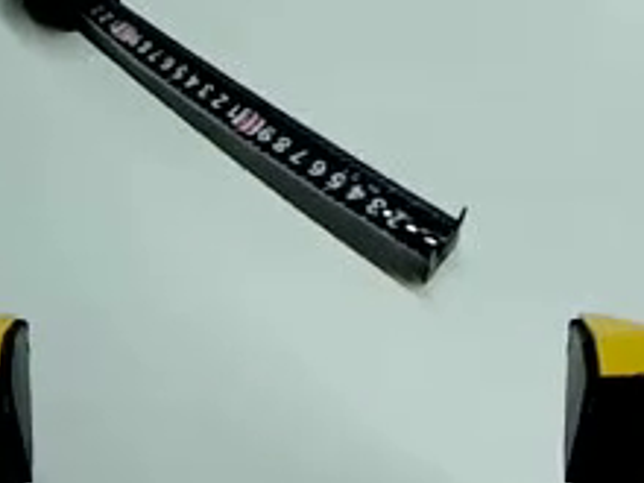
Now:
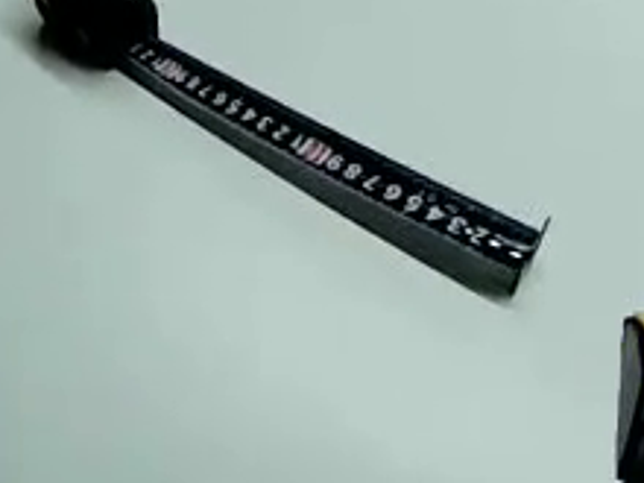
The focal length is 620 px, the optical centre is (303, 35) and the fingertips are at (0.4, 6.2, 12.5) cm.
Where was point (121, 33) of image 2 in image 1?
out of view
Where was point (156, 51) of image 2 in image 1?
[115, 14]
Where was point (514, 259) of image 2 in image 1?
[428, 246]
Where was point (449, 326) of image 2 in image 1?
[366, 311]
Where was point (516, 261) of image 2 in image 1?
[429, 248]
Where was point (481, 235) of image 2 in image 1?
[399, 219]
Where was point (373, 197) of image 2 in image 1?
[297, 172]
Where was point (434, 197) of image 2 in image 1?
[357, 176]
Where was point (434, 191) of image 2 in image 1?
[358, 170]
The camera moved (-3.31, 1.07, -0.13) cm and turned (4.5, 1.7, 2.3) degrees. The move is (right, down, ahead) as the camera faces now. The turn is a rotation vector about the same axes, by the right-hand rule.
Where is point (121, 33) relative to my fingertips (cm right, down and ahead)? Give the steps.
Match in image 1: out of view, so can't triangulate
Estimated depth ≈ 32.8 cm
Right of the camera ≈ -9.9 cm
Down from the camera ≈ -0.1 cm
From the fingertips = (right, down, depth) − fingertips = (-9.9, -0.1, 32.8) − (0.4, 6.2, 12.5) = (-10.3, -6.3, 20.3) cm
Between the fingers? no
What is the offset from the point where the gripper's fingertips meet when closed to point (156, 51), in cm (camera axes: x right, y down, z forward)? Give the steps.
Match in image 1: (115, 14)
Lens distortion: small
Without the rotation = (115, 14) rotated by (-4.5, -1.7, -2.3) degrees = (95, 71)
Shift in x = 95 − 156 = -61 px
Pixels from centre = 95 − 303 = -208 px
Depth = (focal length × move right − pixels from centre × move ahead) / shift = (620 × (-3.31) − (-208) × (-0.13)) / (-61) = (-2052.2 − 27.04) / (-61) = -2079.24 / (-61) = 34.1 cm
Right of the camera = (x − centre x) × depth / focal length = (156 − 303) × 34.1 / 620 = -8.1 cm
Down from the camera = (y − centre y) × depth / focal length = (51 − 35) × 34.1 / 620 = 0.9 cm
From the fingertips = (right, down, depth) − fingertips = (-8.1, 0.9, 34.1) − (0.4, 6.2, 12.5) = (-8.5, -5.3, 21.6) cm
Between the fingers? no
